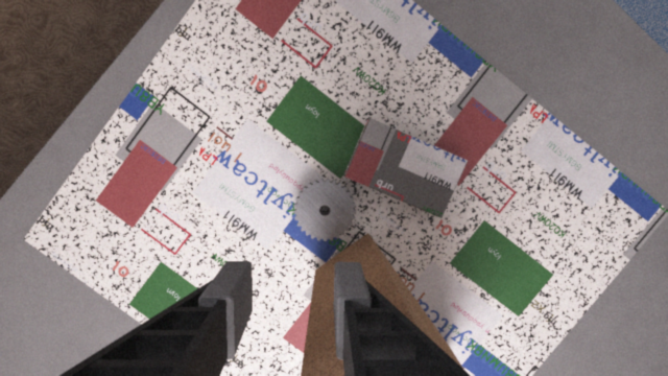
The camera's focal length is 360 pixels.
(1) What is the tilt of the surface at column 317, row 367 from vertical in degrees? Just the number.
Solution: 0
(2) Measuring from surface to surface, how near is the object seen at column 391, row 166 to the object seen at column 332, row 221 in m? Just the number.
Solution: 0.007
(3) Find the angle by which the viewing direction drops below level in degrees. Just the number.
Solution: 85
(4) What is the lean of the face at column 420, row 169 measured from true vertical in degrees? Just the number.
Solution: 90
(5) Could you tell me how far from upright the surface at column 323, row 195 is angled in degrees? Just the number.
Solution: 90
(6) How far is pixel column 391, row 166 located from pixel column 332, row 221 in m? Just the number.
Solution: 0.069
